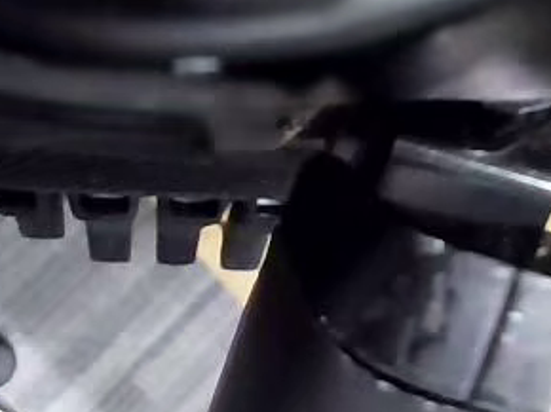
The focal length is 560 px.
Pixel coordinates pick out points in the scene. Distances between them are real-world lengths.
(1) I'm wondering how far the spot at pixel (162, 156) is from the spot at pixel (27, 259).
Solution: 0.546m
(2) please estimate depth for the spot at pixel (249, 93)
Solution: 0.053m
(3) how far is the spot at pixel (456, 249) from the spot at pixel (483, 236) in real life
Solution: 0.004m
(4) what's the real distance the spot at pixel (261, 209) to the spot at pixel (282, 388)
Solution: 0.062m
